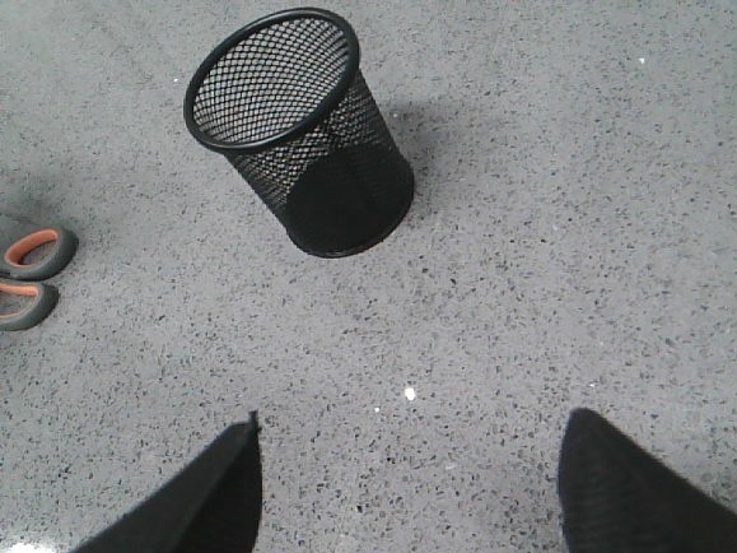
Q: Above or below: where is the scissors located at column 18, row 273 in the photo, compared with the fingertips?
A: above
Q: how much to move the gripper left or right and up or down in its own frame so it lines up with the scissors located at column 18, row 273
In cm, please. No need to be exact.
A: 26cm to the left and 6cm down
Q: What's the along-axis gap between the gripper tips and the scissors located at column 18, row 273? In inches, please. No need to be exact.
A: 12in
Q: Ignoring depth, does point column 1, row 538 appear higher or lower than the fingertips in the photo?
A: lower
